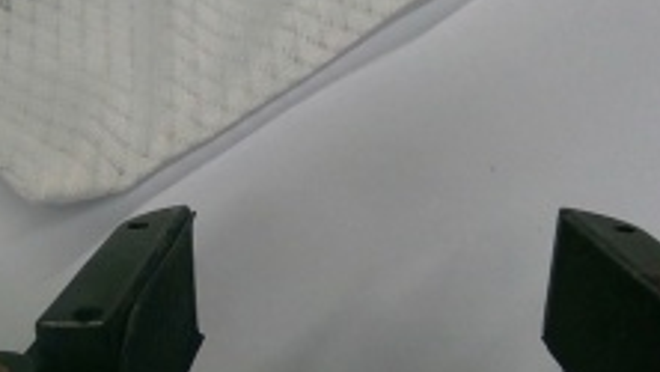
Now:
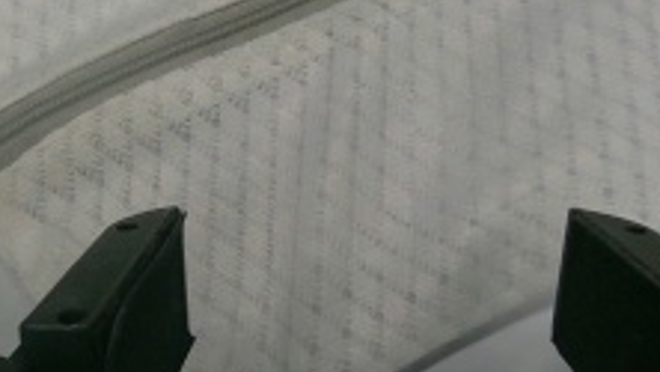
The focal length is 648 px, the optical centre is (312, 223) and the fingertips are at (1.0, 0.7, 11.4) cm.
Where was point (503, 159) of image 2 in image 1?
out of view
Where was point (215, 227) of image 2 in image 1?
[87, 45]
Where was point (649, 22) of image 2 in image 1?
out of view
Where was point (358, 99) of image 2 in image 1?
out of view
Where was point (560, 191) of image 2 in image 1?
out of view
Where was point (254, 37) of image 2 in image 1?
out of view
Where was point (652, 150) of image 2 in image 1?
out of view
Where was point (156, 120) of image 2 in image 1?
out of view
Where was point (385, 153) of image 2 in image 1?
out of view
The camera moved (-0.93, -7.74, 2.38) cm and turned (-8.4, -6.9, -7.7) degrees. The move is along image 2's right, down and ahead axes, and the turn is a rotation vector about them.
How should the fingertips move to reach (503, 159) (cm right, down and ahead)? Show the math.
Same point in image 1: out of view, so can't triangulate
Estimated depth ≈ 13.3 cm
Right of the camera = (x - centre x) · depth / focal length = (503 - 312) · 13.3 / 648 = 3.9 cm
Down from the camera = (y - centre y) · depth / focal length = (159 - 223) · 13.3 / 648 = -1.3 cm
Offset = (right, down, depth) - fingertips = (3.9, -1.3, 13.3) - (1.0, 0.7, 11.4) = (2.9, -2.0, 1.9) cm
Would closing now pinch that exact spot? no
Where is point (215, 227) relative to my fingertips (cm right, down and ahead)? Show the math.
Same point in image 1: (87, 45)
Lens distortion: small
Without the rotation = (87, 45) rotated by (8.4, 6.9, 7.7) degrees = (194, -79)
Parallax in y = -79 - 227 = -306 px
Pixels from centre = -79 - 223 = -302 px
Depth = (focal length · move down - pixels from centre · move ahead) / parallax = (648 · (-7.74) - (-302) · 2.38) / (-306) = (-5015.52 - (-718.76)) / (-306) = -4296.76 / (-306) = 14.0 cm
Right of the camera = (x - centre x) · depth / focal length = (215 - 312) · 14.0 / 648 = -2.1 cm
Down from the camera = (y - centre y) · depth / focal length = (227 - 223) · 14.0 / 648 = 0.1 cm
Offset = (right, down, depth) - fingertips = (-2.1, 0.1, 14.0) - (1.0, 0.7, 11.4) = (-3.1, -0.6, 2.6) cm
Would closing now pinch that exact spot? no
